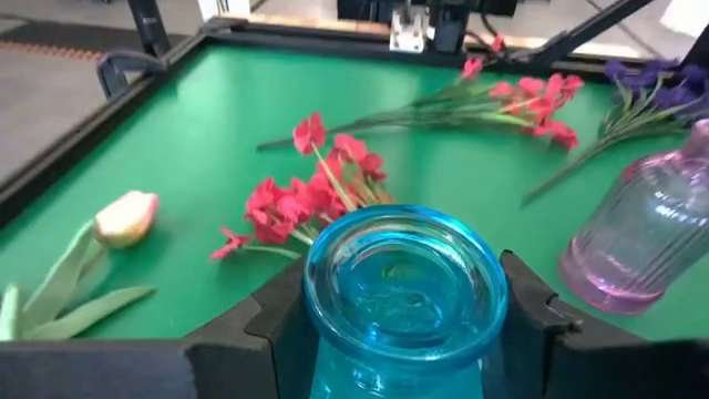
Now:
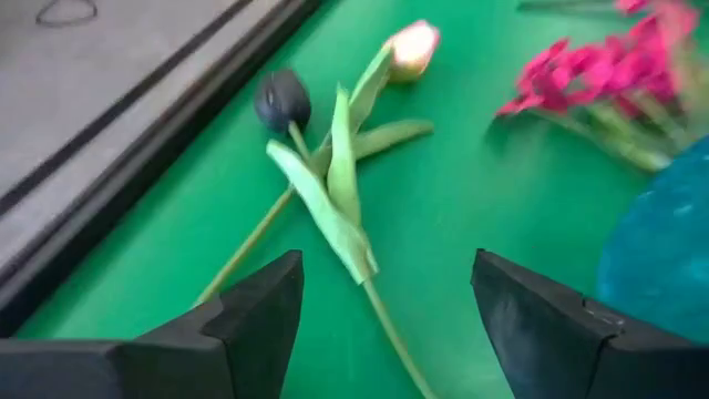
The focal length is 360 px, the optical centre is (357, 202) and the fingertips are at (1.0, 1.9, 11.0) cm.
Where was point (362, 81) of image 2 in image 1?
[57, 264]
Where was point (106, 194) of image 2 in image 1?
out of view
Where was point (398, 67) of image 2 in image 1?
[107, 238]
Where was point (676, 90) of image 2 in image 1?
[348, 208]
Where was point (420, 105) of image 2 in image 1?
[142, 266]
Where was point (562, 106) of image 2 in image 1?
[278, 238]
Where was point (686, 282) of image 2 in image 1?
out of view
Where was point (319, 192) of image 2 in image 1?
out of view
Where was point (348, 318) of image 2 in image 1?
out of view
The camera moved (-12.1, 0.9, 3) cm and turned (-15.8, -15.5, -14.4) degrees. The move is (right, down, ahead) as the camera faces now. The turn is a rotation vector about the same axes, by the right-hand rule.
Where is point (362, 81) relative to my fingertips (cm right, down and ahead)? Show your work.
Match in image 1: (57, 264)
Lens distortion: small
Without the rotation = (57, 264) rotated by (15.8, 15.5, 14.4) degrees = (197, 108)
Disparity in x = 197 - 362 = -165 px
Pixels from centre = 197 - 357 = -160 px
Depth = (focal length * move right - pixels from centre * move ahead) / disparity = (360 * (-12.1) - (-160) * 3) / (-165) = (-4356 - (-480)) / (-165) = -3876 / (-165) = 23.5 cm
Right of the camera = (x - centre x) * depth / focal length = (362 - 357) * 23.5 / 360 = 0.3 cm
Down from the camera = (y - centre y) * depth / focal length = (81 - 202) * 23.5 / 360 = -7.9 cm
Offset = (right, down, depth) - fingertips = (0.3, -7.9, 23.5) - (1.0, 1.9, 11.0) = (-0.7, -9.8, 12.5) cm
Would closing now pinch that exact spot? no
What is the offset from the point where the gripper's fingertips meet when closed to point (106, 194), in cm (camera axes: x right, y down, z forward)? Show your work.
Match in image 1: out of view, so can't triangulate
Estimated depth ~ 19.7 cm
Right of the camera ~ -13.9 cm
Down from the camera ~ -0.5 cm
Offset = (right, down, depth) - fingertips = (-13.9, -0.5, 19.7) - (1.0, 1.9, 11.0) = (-14.9, -2.4, 8.7) cm
Would closing now pinch that exact spot? no
